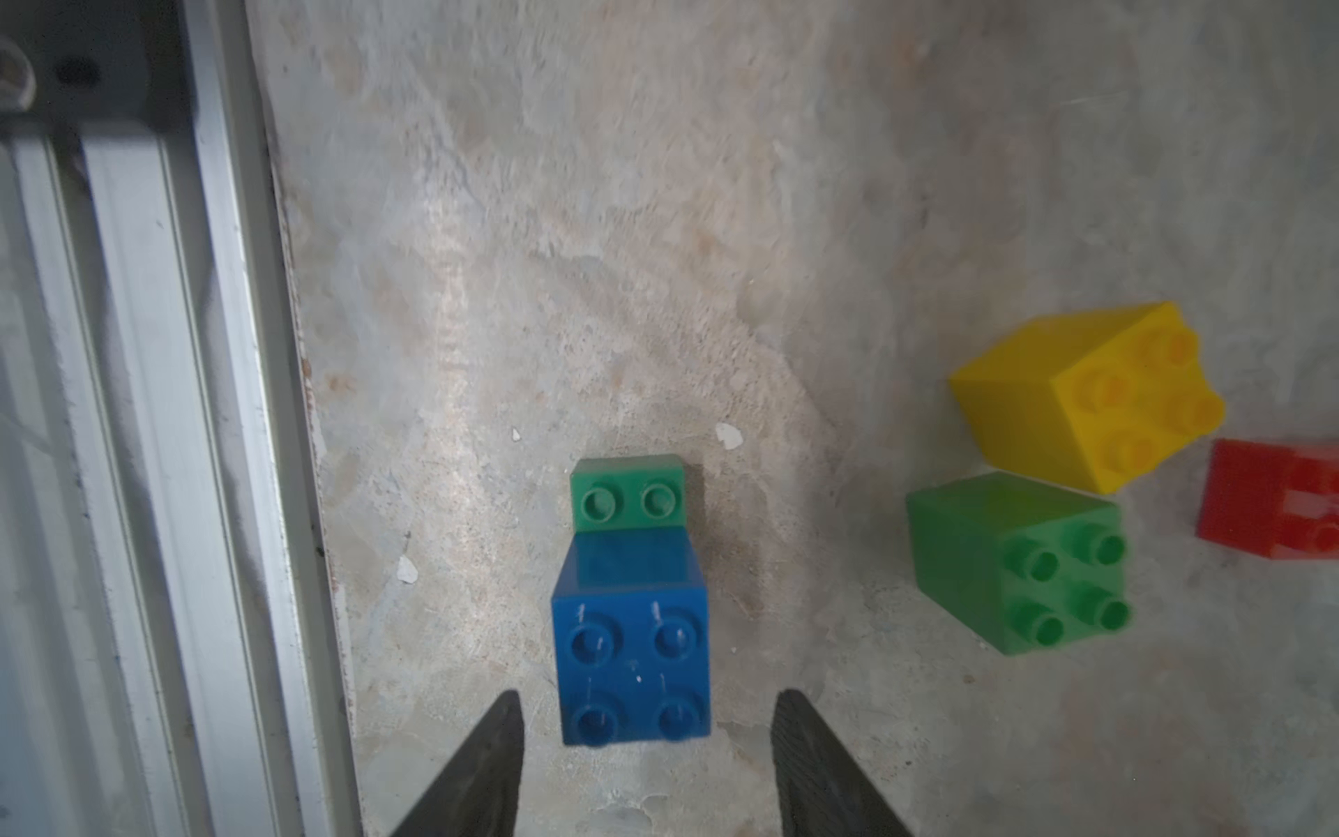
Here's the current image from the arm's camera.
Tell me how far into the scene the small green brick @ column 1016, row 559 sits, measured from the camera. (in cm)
About 11.5 centimetres
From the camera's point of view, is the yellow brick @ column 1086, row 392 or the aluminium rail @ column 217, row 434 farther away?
The aluminium rail
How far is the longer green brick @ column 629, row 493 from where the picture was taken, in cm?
About 12.9 centimetres
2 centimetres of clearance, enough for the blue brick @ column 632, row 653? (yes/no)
No
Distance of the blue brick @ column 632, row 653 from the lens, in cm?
About 9.5 centimetres
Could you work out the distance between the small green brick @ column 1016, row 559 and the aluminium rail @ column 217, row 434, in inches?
About 8.9 inches
